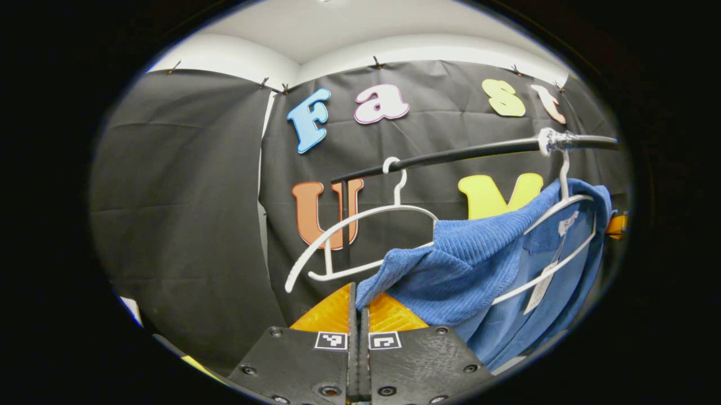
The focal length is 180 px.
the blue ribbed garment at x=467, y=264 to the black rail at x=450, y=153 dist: 16.0 cm
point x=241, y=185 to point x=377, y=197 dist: 54.3 cm
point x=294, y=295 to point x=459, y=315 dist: 80.1 cm
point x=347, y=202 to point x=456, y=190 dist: 32.6 cm
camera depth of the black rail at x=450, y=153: 20.1 cm
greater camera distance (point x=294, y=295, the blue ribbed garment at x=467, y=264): Point x=294, y=295
